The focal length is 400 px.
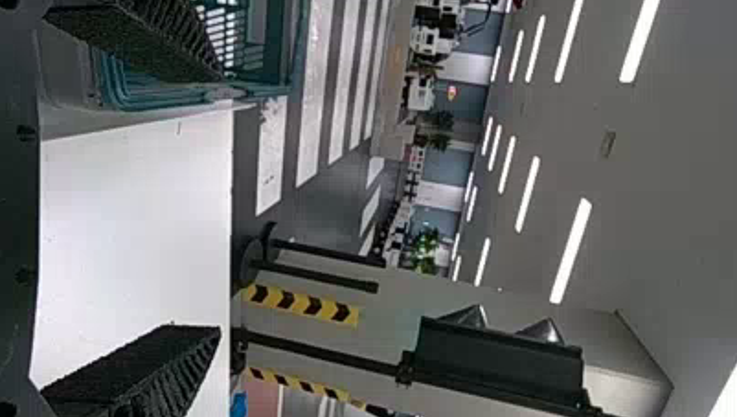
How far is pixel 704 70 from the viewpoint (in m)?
2.52

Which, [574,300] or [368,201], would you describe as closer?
[574,300]

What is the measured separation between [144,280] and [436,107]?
14.86 m

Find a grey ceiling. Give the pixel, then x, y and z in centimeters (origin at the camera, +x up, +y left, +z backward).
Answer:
(701, 123), at (53.8, -210.9, -247.0)

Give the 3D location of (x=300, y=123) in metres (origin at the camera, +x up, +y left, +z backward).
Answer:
(0.679, 0.542, -3.188)

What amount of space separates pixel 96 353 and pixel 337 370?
8.074 ft

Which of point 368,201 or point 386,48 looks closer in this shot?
point 386,48

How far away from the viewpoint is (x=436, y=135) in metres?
14.57

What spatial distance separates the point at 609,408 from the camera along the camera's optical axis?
238.6 cm

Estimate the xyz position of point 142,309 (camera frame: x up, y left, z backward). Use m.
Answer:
(-0.135, 0.301, -0.533)

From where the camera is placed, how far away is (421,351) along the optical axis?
5.855 feet

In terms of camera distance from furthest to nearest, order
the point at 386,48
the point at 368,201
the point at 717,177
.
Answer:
the point at 368,201, the point at 386,48, the point at 717,177

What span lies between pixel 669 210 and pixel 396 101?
5.25 m

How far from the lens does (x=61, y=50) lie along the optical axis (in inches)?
8.37

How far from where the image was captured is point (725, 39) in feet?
7.85

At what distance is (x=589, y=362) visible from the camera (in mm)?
2406

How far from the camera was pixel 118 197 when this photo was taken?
1.498 ft

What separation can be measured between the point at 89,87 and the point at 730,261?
276.5cm
